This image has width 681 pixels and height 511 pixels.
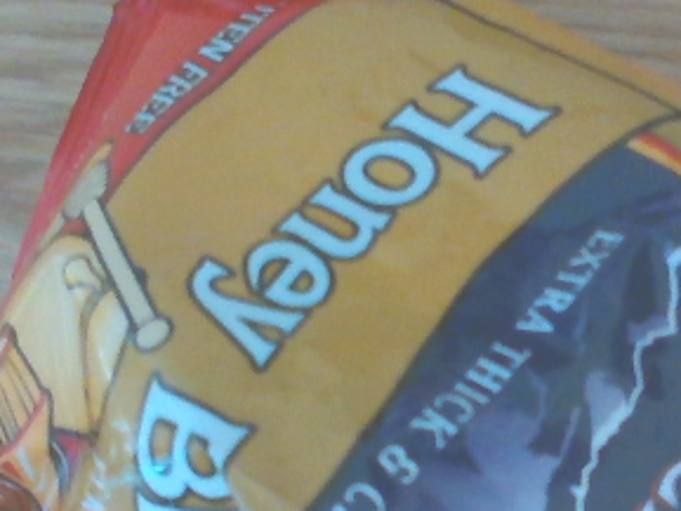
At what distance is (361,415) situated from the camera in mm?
142

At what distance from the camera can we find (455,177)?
6.26 inches

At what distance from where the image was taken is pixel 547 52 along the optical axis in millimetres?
169

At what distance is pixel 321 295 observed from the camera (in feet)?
0.495

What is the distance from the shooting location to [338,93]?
16.8 cm

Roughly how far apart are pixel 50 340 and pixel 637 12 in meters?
0.094

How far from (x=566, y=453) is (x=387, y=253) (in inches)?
1.15

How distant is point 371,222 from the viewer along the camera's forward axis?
156 millimetres

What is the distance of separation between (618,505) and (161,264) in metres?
0.055

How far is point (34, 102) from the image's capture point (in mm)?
222

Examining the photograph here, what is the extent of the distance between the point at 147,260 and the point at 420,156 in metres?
0.033

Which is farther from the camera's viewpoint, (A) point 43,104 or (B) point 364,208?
(A) point 43,104

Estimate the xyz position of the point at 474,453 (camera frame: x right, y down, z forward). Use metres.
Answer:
(0.013, 0.020, 0.140)

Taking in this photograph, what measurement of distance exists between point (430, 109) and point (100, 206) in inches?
1.56

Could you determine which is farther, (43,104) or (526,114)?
(43,104)

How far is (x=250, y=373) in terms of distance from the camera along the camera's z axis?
0.145 meters

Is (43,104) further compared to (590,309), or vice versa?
(43,104)

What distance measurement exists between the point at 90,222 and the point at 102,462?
2.9 centimetres

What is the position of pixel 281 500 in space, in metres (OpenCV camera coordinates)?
(-0.006, 0.024, 0.138)

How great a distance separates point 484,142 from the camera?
0.162 metres

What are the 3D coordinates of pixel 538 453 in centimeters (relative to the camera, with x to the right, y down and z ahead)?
(2.0, 2.0, 14.1)
